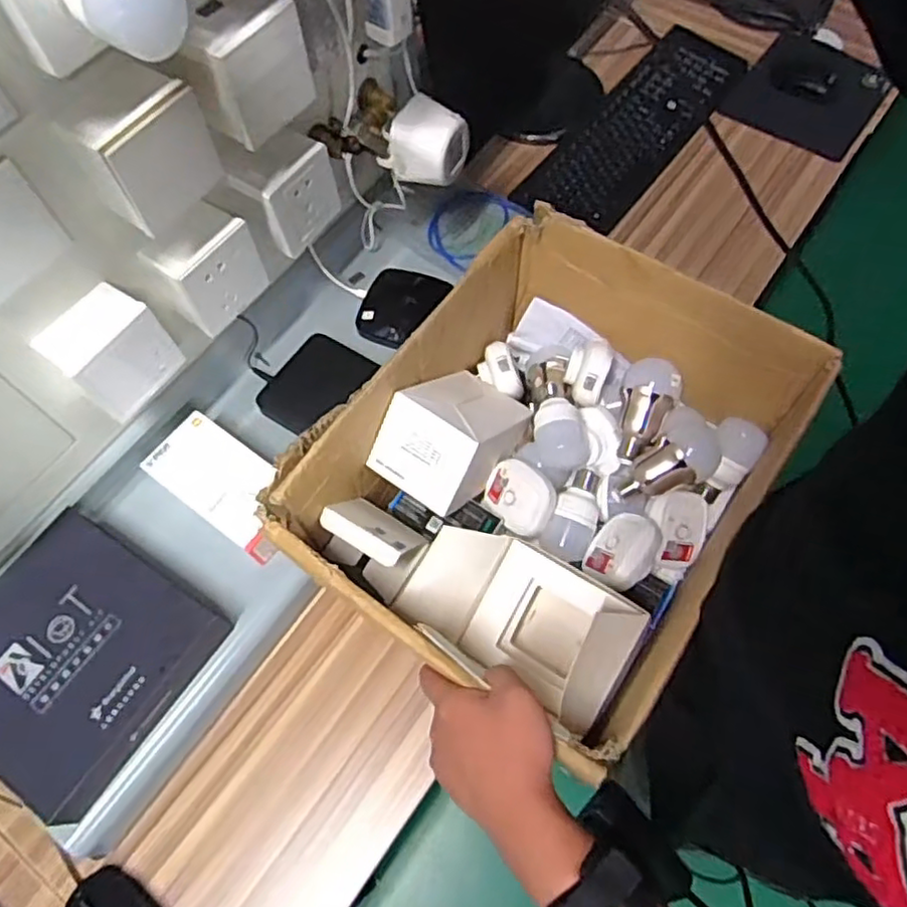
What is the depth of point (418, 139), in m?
0.668
